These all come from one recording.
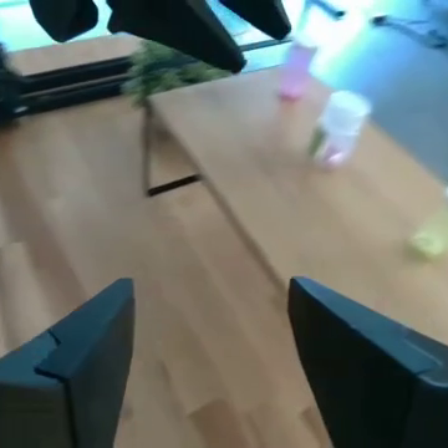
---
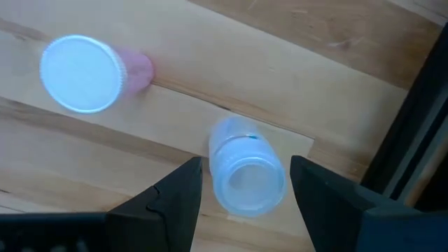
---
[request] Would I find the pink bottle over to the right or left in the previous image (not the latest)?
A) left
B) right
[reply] B) right
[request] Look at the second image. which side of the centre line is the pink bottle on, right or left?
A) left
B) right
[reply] A) left
